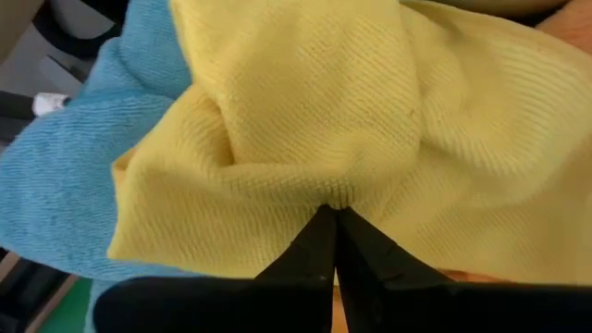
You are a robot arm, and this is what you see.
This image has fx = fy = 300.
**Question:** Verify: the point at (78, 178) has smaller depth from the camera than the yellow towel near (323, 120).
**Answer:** No.

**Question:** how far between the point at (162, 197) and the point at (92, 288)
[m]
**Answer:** 0.086 m.

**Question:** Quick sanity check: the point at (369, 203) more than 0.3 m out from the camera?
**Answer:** No.

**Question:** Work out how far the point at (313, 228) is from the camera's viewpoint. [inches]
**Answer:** 3.3 in.

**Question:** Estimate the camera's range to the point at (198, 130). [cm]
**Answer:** 9.9 cm.

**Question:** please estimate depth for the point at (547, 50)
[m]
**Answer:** 0.096 m.

